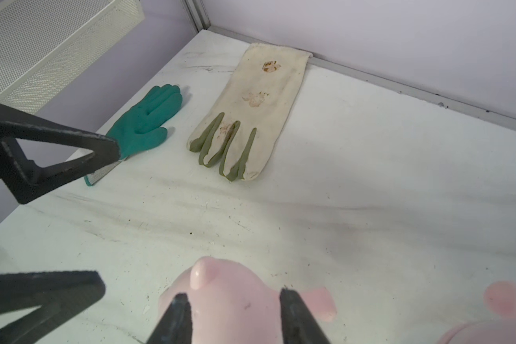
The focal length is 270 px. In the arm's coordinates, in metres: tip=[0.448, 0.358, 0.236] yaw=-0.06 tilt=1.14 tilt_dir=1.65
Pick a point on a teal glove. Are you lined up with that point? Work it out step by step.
Teal glove: pixel (139, 132)
Where the gripper would land if lowered straight down: (256, 322)
Offset right in the picture ≈ -0.238 m
Offset up in the picture ≈ 0.302 m
Picture right, in the arm's axes = (cos(yaw), sin(yaw)) = (cos(-0.06), sin(-0.06)) = (0.998, -0.060)
Picture up, in the arm's axes = (-sin(yaw), cos(yaw)) = (0.060, 0.998)
Move = offset right × picture right + offset up × picture up = -0.238 × (0.998, -0.060) + 0.302 × (0.060, 0.998) = (-0.219, 0.316) m
Goal = tip + move = (0.448, 0.358) + (-0.219, 0.316) = (0.229, 0.674) m
Length of the move = √((-0.219)² + 0.316²) = 0.384 m
Lined up (within 0.02 m)? 0.384 ≥ 0.02, so no
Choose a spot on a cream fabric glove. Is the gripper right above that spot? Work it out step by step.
Cream fabric glove: pixel (236, 135)
Where the gripper would land if lowered straight down: (256, 322)
Offset right in the picture ≈ -0.057 m
Offset up in the picture ≈ 0.255 m
Picture right, in the arm's axes = (cos(yaw), sin(yaw)) = (cos(-0.06), sin(-0.06)) = (0.998, -0.060)
Picture up, in the arm's axes = (-sin(yaw), cos(yaw)) = (0.060, 0.998)
Move = offset right × picture right + offset up × picture up = -0.057 × (0.998, -0.060) + 0.255 × (0.060, 0.998) = (-0.042, 0.258) m
Goal = tip + move = (0.448, 0.358) + (-0.042, 0.258) = (0.406, 0.616) m
Length of the move = √((-0.042)² + 0.258²) = 0.261 m
Lined up (within 0.02 m)? 0.261 ≥ 0.02, so no
